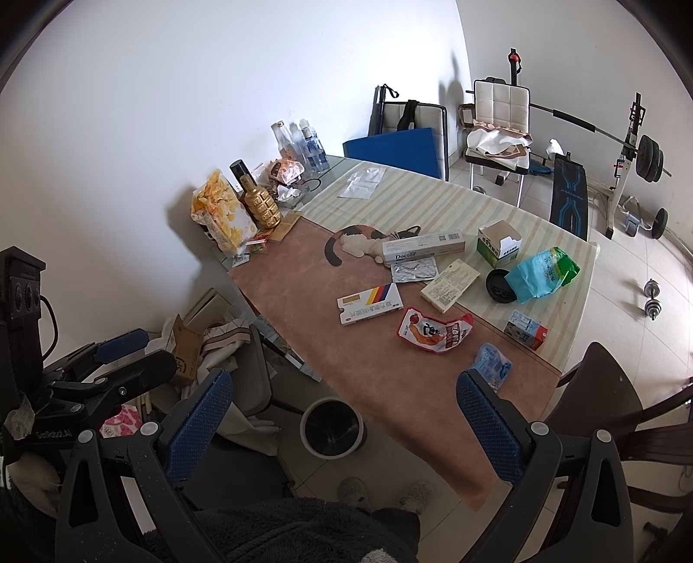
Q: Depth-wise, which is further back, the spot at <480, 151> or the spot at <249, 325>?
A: the spot at <480, 151>
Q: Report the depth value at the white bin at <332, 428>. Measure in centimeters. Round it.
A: 109 cm
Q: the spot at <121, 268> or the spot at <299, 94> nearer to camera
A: the spot at <121, 268>
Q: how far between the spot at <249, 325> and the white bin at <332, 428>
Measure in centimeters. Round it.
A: 59 cm
